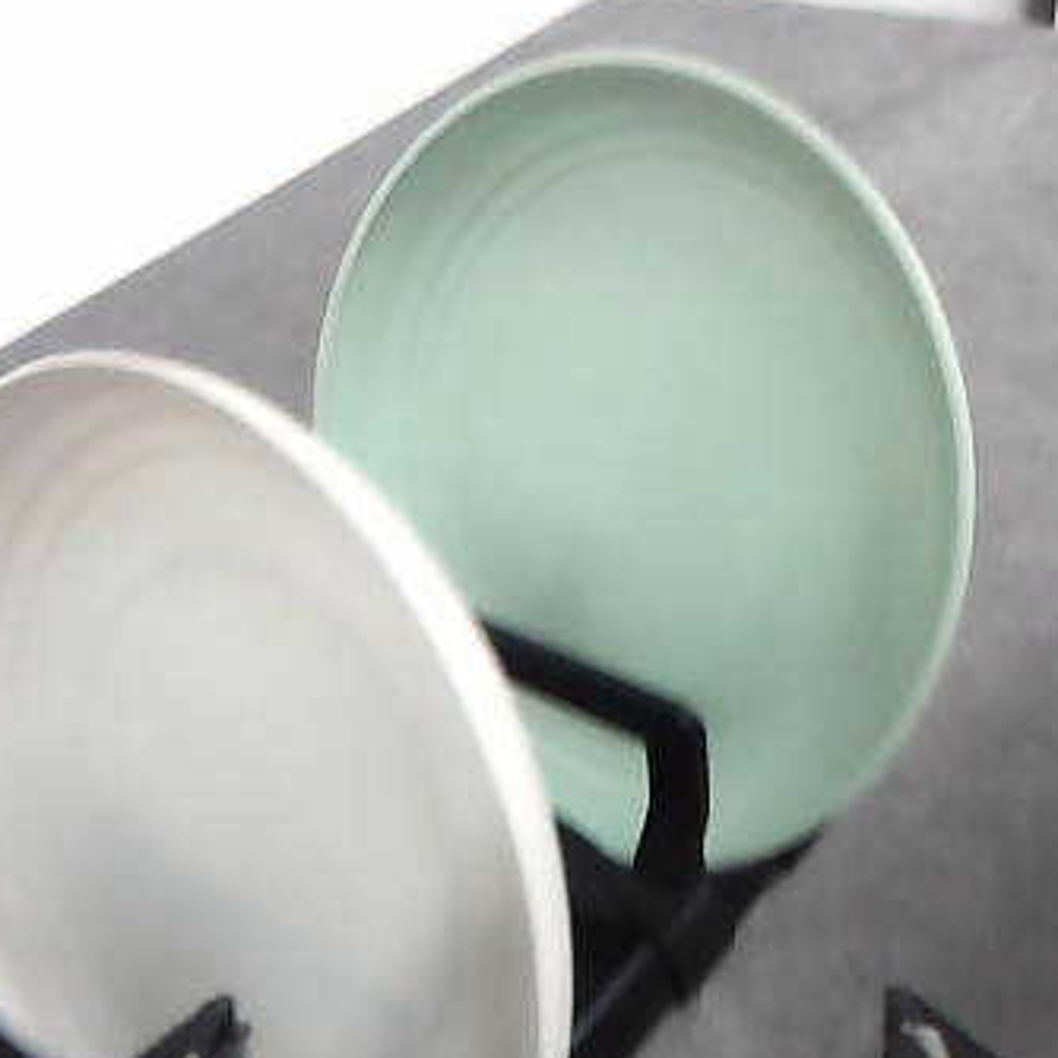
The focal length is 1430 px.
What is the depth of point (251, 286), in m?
0.703
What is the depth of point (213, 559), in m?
0.299
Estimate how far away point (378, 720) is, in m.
0.279
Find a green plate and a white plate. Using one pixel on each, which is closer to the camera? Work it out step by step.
Green plate: pixel (635, 356), depth ≈ 38.8 cm
White plate: pixel (207, 752), depth ≈ 31.7 cm
Compare the depths: 31.7 < 38.8
Closer: white plate
